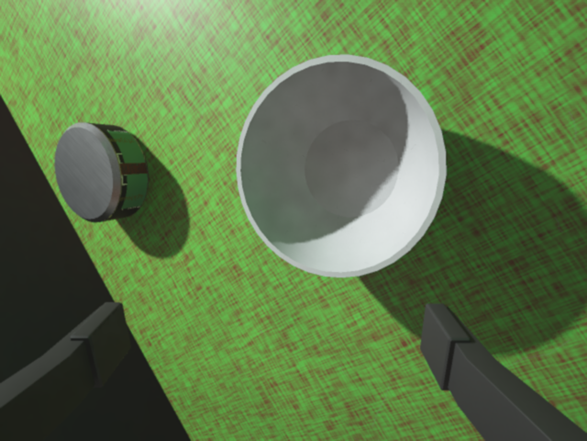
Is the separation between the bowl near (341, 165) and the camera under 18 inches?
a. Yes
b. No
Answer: a. Yes
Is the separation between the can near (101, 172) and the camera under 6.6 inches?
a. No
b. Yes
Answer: a. No
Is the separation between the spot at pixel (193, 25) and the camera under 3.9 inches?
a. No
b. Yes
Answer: a. No
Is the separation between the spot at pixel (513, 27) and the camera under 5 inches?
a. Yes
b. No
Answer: b. No
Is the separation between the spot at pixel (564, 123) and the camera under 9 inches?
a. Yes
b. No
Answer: a. Yes
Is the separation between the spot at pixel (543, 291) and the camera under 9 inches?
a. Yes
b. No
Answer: a. Yes
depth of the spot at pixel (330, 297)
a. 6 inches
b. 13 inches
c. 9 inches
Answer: c. 9 inches
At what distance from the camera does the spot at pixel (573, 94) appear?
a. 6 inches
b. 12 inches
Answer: a. 6 inches
